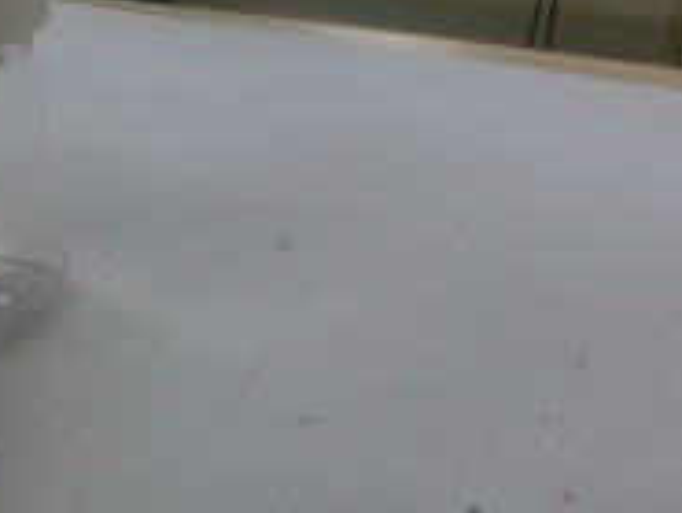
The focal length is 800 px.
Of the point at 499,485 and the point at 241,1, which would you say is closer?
the point at 499,485

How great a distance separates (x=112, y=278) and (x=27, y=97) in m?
0.072

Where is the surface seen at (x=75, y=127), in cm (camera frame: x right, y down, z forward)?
(-12.8, -6.2, 37.5)

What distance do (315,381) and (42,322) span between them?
87 millimetres

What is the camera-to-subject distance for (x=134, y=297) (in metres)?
0.249

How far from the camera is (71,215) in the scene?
296 millimetres

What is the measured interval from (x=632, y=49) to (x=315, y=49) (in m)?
1.136

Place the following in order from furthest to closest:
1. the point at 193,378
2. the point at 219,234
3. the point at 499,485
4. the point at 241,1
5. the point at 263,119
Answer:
the point at 241,1, the point at 263,119, the point at 219,234, the point at 193,378, the point at 499,485

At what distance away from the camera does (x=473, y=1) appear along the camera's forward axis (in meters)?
1.529

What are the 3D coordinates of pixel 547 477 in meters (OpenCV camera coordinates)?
(0.047, 0.051, 0.189)

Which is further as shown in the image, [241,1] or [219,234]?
[241,1]

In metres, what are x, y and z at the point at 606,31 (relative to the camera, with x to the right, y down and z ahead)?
(0.457, -0.392, 1.464)

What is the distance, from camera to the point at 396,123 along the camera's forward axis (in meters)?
0.381

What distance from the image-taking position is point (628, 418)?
0.208 metres

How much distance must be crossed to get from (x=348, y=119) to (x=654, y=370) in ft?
0.661

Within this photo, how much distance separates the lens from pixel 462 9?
5.067 feet

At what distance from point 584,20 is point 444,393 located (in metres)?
1.390

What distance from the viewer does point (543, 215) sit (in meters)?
0.303

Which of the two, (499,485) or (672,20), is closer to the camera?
(499,485)

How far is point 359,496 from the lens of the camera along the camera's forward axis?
0.182 meters

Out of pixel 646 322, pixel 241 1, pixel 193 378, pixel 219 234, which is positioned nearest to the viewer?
pixel 193 378

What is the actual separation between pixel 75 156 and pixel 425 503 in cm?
23.4

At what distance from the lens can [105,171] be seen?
1.087 feet
